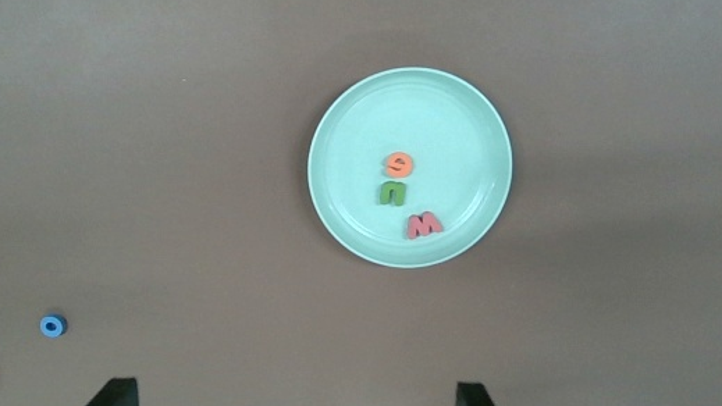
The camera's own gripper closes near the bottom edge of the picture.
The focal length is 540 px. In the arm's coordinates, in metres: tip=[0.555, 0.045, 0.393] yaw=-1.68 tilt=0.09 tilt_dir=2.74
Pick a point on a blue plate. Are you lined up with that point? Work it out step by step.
Blue plate: at (424, 113)
Where the gripper would land: (333, 178)
Error right in the picture ≈ 0.091 m
Error up in the picture ≈ 0.064 m
Picture right, in the arm's axes = (cos(yaw), sin(yaw)) = (cos(-1.68), sin(-1.68)) = (-0.109, -0.994)
Picture up, in the arm's axes = (-sin(yaw), cos(yaw)) = (0.994, -0.109)
Move = error right × picture right + error up × picture up = 0.091 × (-0.109, -0.994) + 0.064 × (0.994, -0.109) = (0.054, -0.097) m
Goal = tip + move = (0.555, 0.045) + (0.054, -0.097) = (0.609, -0.052) m
Distance to move = √(0.054² + (-0.097)²) = 0.111 m
Lined up (within 0.02 m)? 0.111 ≥ 0.02, so no
